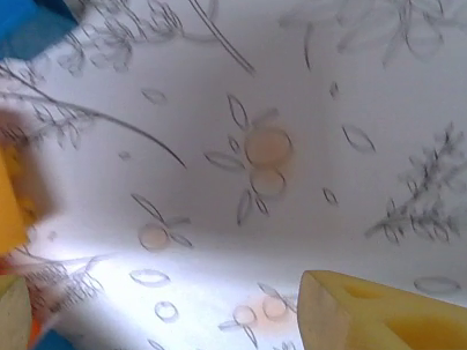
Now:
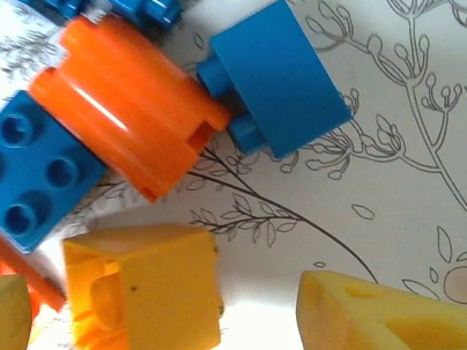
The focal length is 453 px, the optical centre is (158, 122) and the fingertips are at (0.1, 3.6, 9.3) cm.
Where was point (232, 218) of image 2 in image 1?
[36, 127]
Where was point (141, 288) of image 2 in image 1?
out of view
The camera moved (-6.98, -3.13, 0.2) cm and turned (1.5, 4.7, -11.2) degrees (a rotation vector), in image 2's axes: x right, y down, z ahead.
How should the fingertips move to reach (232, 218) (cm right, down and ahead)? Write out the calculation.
Match in image 1: (36, 127)
Lens distortion: small
With the camera's turn undone = (36, 127) rotated by (-1.5, -4.7, 11.2) degrees = (-4, 111)
Shift in x = -4 - 232 = -236 px
Pixels from centre = -4 - 158 = -162 px
Depth = (focal length * move right - pixels from centre * move ahead) / shift = (453 * (-6.98) - (-162) * 0.2) / (-236) = (-3161.94 - (-32.4)) / (-236) = -3129.54 / (-236) = 13.3 cm
Right of the camera = (x - centre x) * depth / focal length = (232 - 158) * 13.3 / 453 = 2.2 cm
Down from the camera = (y - centre y) * depth / focal length = (218 - 122) * 13.3 / 453 = 2.8 cm
From the fingertips = (right, down, depth) - fingertips = (2.2, 2.8, 13.3) - (0.1, 3.6, 9.3) = (2.1, -0.8, 4.0) cm
Between the fingers? no
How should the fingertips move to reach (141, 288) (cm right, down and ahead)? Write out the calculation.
Match in image 1: out of view, so can't triangulate
Depth by eye ≈ 10.7 cm
Right of the camera = (x - centre x) * depth / focal length = (141 - 158) * 10.7 / 453 = -0.4 cm
Down from the camera = (y - centre y) * depth / focal length = (288 - 122) * 10.7 / 453 = 3.9 cm
From the fingertips = (right, down, depth) - fingertips = (-0.4, 3.9, 10.7) - (0.1, 3.6, 9.3) = (-0.5, 0.3, 1.4) cm
Between the fingers? maybe
